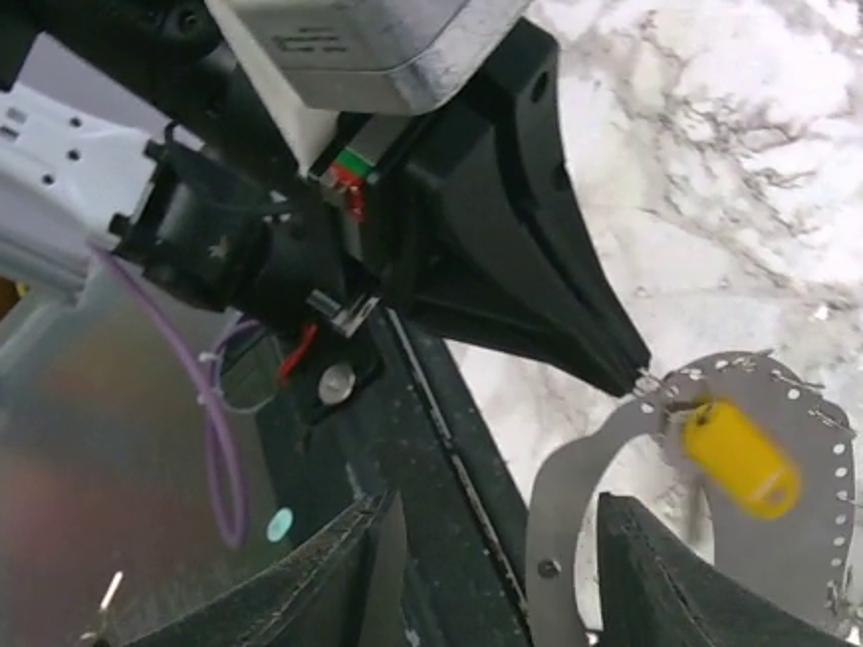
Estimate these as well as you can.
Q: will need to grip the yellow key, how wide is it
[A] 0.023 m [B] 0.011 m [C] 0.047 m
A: A
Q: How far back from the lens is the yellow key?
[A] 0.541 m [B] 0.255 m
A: B
